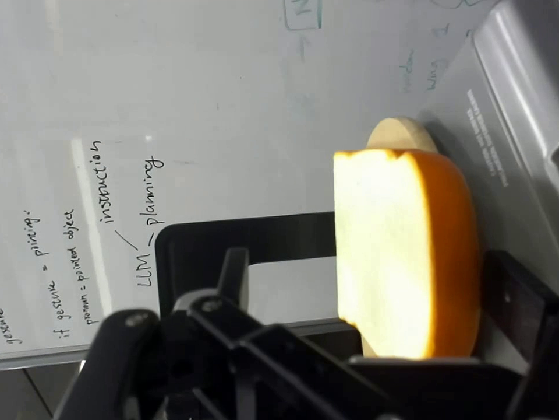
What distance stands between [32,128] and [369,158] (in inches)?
31.91

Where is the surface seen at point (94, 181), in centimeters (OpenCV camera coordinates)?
(-38.4, -5.9, 89.6)

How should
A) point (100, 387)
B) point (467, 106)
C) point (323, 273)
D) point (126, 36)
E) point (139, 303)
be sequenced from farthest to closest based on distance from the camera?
point (139, 303) → point (126, 36) → point (323, 273) → point (467, 106) → point (100, 387)

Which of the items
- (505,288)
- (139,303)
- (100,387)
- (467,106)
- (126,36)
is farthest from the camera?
(139,303)

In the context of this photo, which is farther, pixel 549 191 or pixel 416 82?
pixel 416 82

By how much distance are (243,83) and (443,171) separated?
0.723m

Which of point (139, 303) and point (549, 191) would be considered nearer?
point (549, 191)

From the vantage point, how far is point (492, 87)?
17.8 cm

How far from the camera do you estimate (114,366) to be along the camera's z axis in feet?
0.299

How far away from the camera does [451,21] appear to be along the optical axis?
2.672ft

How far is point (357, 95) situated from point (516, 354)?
0.765m

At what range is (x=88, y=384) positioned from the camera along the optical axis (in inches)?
3.41

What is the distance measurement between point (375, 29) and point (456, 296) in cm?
76.2

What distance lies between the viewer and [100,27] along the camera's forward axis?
0.741 meters

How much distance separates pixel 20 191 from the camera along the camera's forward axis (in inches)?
34.81

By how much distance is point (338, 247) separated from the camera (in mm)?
270

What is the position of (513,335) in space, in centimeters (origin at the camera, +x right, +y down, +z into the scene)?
(7.6, 4.0, 13.7)

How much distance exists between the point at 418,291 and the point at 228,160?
2.570 feet

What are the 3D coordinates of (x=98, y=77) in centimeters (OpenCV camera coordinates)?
(-32.9, -24.0, 78.6)

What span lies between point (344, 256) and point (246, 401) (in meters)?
0.165

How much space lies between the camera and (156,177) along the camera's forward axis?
0.910 metres

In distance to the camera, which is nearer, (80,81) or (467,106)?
(467,106)

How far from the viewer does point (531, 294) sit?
0.416 feet
